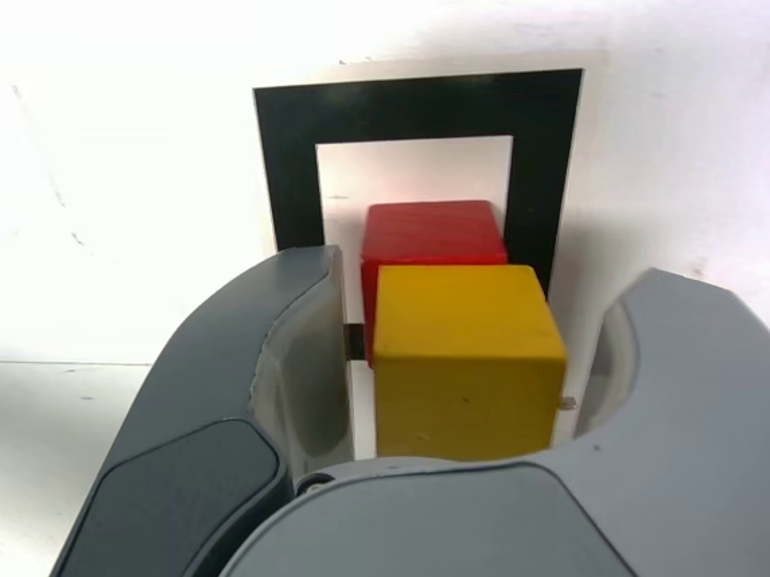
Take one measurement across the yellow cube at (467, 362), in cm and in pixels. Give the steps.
Actual size: about 3.9 cm
Opposite edges: (374, 362), (564, 362)
Size in the image = 564 - 374 = 190 px
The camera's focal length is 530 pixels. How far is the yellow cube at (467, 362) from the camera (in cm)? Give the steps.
Depth = focal length * actual size / size in the image = 530 * 3.9 / 190 = 10.9 cm
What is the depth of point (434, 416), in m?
0.119
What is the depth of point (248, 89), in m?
0.162
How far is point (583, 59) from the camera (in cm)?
14.8
